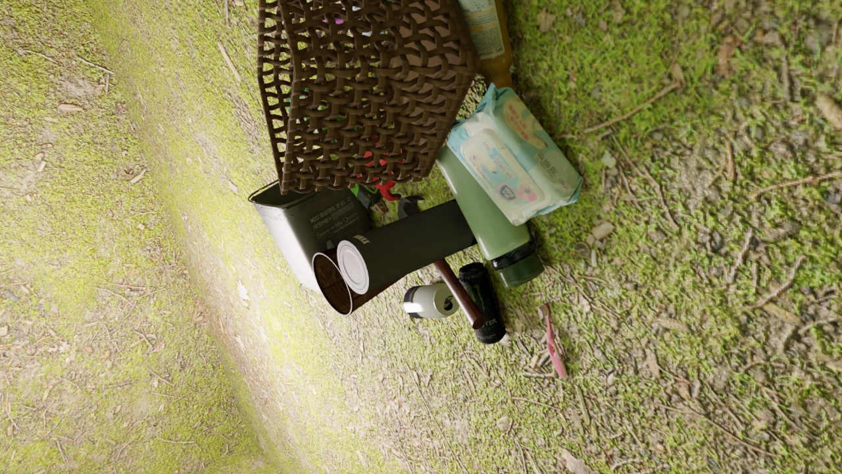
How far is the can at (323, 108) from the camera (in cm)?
116.2
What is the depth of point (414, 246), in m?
0.89
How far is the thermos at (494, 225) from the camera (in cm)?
89.2
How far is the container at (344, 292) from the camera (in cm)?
117.7
